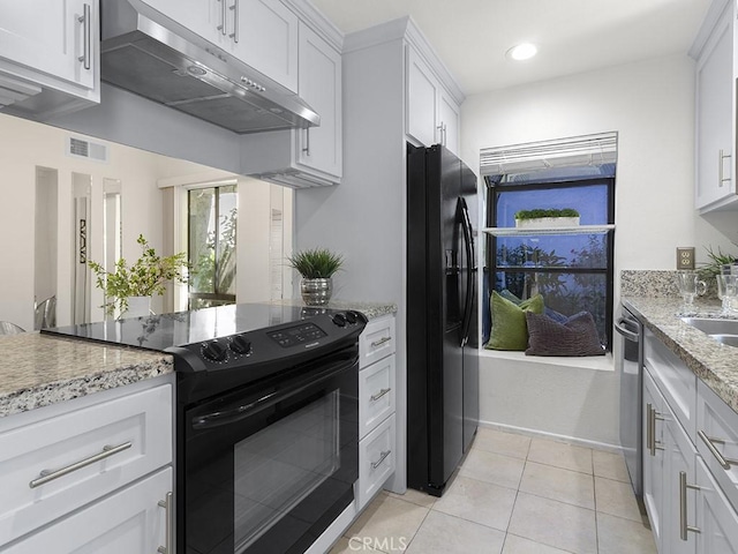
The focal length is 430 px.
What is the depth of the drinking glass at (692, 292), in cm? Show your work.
Edge pixels: (689, 270), (694, 313)
True size ≈ 22.0 cm
Size in the image = √((694 - 689)² + (313 - 270)²) = 43 px
Depth = focal length × true size / size in the image = 430 × 22.0 / 43 = 220.0 cm
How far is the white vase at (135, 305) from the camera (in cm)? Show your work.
Edge pixels: (124, 312), (151, 312)
True size ≈ 11.5 cm
Size in the image = 151 - 124 = 27 px
Depth = focal length × true size / size in the image = 430 × 11.5 / 27 = 183.1 cm
